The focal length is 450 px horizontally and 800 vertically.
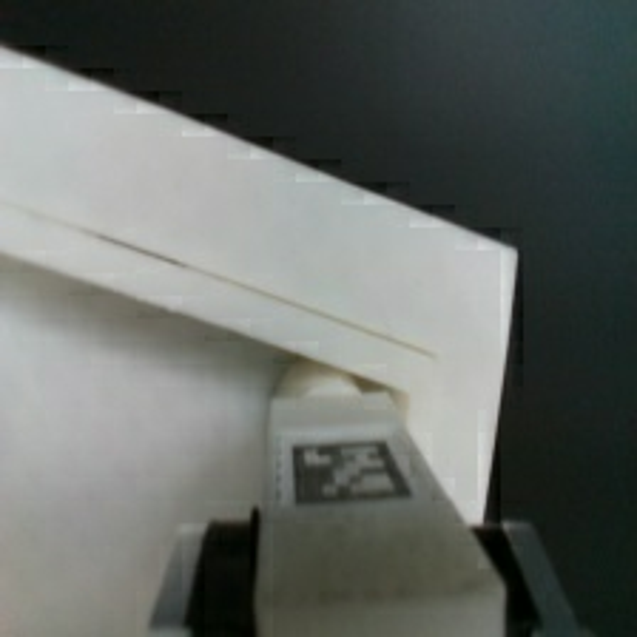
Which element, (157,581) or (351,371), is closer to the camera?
(351,371)

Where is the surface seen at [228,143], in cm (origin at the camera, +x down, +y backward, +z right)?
(-2.3, -11.0, -2.3)

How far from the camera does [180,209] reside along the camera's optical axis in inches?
4.33

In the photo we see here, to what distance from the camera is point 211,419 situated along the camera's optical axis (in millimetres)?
142

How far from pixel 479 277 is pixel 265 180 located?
2.32 inches

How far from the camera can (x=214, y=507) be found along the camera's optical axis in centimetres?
14.4

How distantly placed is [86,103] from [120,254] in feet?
0.069

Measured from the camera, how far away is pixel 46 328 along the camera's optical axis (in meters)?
0.133

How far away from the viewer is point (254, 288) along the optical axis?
114mm

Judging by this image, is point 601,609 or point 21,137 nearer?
point 21,137

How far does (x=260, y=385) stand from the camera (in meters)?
0.143

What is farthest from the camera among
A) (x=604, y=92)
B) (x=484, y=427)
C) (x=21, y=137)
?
(x=604, y=92)

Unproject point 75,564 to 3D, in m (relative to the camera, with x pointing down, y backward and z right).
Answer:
(0.044, -0.140, -0.077)

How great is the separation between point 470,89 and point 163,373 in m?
0.111

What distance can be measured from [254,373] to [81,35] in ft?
0.246

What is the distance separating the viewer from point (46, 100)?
10.5 centimetres

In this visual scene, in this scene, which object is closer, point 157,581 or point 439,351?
point 439,351

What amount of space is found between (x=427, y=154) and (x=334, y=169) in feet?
0.103

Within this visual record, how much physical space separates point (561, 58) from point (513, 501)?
0.287ft

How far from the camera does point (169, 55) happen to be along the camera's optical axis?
0.134 m

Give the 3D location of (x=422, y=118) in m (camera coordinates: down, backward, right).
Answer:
(-0.036, -0.147, 0.032)

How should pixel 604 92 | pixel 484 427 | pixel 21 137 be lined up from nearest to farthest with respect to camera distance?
1. pixel 21 137
2. pixel 484 427
3. pixel 604 92

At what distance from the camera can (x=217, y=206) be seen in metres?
0.111
